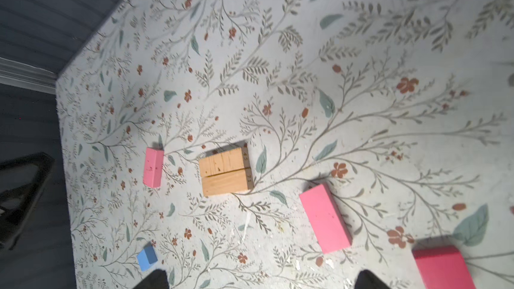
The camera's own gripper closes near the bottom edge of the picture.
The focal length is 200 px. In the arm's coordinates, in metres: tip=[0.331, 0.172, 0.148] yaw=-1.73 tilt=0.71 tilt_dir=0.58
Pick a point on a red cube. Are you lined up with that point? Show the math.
Red cube: pixel (444, 270)
Going straight down, the gripper lands at: (322, 223)
Gap right in the picture ≈ 0.093 m
Gap up in the picture ≈ -0.024 m
Picture right, in the arm's axes = (cos(yaw), sin(yaw)) = (cos(-1.73), sin(-1.73)) = (-0.159, -0.987)
Picture up, in the arm's axes = (-sin(yaw), cos(yaw)) = (0.987, -0.159)
Move = gap right · picture right + gap up · picture up = 0.093 · (-0.159, -0.987) + (-0.024) · (0.987, -0.159) = (-0.038, -0.088) m
Target = tip + move = (0.331, 0.172) + (-0.038, -0.088) = (0.293, 0.084) m
Length of the move = √((-0.038)² + (-0.088)²) = 0.096 m
Lined up (within 0.02 m)? 0.096 ≥ 0.02, so no
